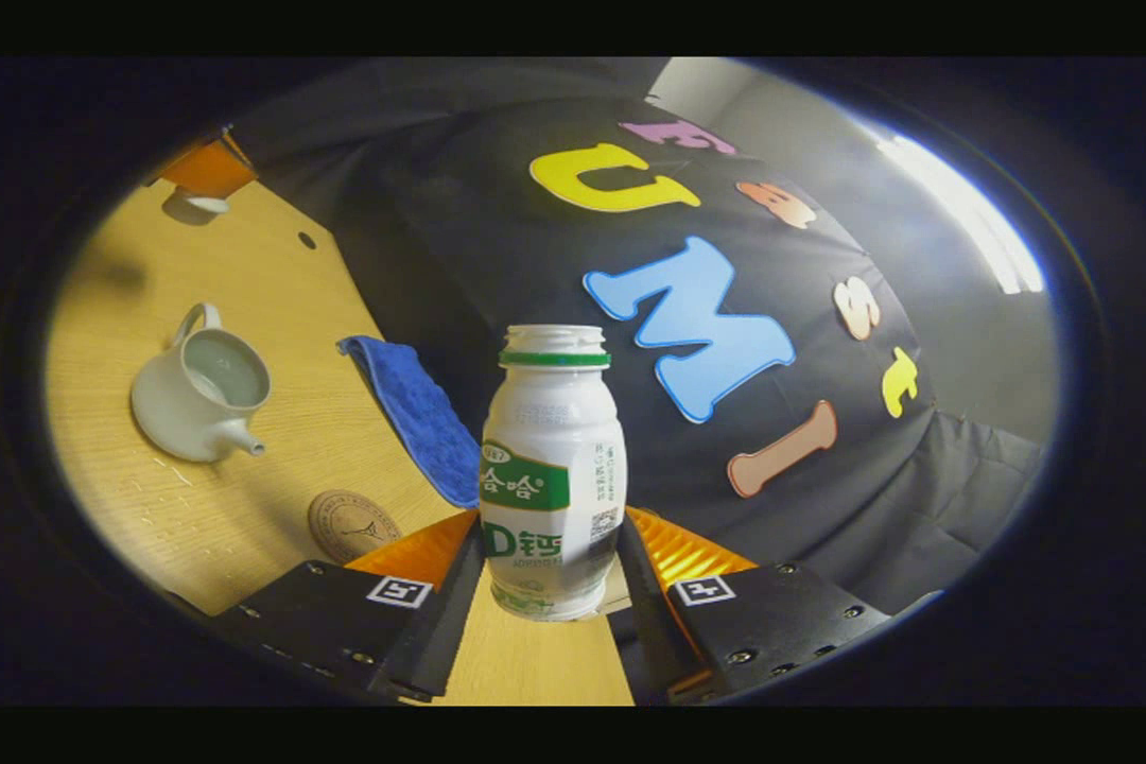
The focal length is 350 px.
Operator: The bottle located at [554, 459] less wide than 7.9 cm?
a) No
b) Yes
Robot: b
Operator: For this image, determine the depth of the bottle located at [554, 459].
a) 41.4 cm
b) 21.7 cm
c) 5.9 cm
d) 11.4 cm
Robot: d
